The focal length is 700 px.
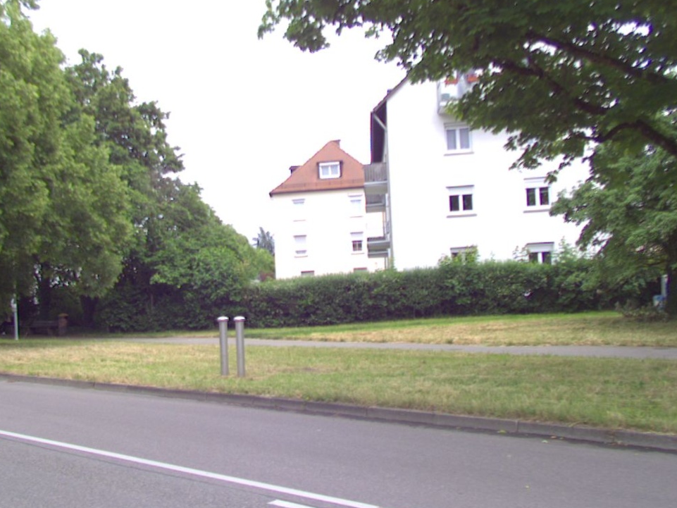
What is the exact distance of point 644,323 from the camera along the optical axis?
75.4ft

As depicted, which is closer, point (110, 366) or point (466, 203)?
point (110, 366)

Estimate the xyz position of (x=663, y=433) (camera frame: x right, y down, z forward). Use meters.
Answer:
(3.24, 1.78, 7.46)

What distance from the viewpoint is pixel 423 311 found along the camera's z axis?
29373mm

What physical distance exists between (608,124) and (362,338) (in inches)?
624

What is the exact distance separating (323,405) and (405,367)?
188 inches

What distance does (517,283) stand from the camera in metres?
29.3

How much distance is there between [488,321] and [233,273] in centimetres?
1063

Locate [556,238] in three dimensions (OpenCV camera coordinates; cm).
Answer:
(943, -62, 3250)

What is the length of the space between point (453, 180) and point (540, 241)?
4.63m

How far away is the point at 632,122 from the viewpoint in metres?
10.3

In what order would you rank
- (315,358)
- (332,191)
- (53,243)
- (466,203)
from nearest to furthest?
(315,358) → (53,243) → (466,203) → (332,191)

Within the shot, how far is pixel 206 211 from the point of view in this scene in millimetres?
33648

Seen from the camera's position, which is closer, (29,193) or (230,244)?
(29,193)

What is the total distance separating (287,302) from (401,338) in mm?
6541

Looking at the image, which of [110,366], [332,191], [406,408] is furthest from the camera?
[332,191]

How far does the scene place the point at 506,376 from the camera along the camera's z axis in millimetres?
11336

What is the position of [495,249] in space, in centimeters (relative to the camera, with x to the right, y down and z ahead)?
(691, -15, 3260)

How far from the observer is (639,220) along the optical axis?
75.8ft

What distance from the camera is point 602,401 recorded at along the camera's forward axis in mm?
8710

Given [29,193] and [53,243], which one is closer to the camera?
[29,193]

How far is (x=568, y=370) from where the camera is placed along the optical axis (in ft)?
38.6

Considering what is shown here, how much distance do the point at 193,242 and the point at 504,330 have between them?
14.5m
